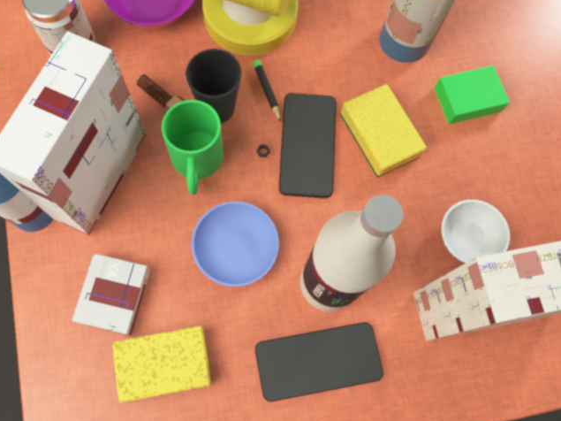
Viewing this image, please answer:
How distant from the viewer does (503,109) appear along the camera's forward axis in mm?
802

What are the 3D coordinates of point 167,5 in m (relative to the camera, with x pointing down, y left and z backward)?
(-0.304, 0.168, -0.832)

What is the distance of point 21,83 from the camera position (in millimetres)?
785

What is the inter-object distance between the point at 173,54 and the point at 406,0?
1.084ft

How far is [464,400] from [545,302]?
0.751 ft

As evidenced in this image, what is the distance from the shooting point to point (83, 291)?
2.220 ft

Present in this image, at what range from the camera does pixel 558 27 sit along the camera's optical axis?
0.861 m

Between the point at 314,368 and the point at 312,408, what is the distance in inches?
1.85

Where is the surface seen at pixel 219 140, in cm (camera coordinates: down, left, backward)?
(-8.7, 7.6, -69.7)

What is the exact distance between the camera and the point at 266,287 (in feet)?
2.357

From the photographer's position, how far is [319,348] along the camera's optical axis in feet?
2.267

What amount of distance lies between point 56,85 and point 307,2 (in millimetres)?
436

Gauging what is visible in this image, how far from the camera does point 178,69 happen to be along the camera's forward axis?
0.805 metres

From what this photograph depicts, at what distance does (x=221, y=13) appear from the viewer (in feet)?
2.612

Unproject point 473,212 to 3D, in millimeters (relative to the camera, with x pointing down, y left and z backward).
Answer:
(3, -254, -751)

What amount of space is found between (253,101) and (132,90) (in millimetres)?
172

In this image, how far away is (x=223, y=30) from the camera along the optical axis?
78.8cm

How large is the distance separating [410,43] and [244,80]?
0.773 ft
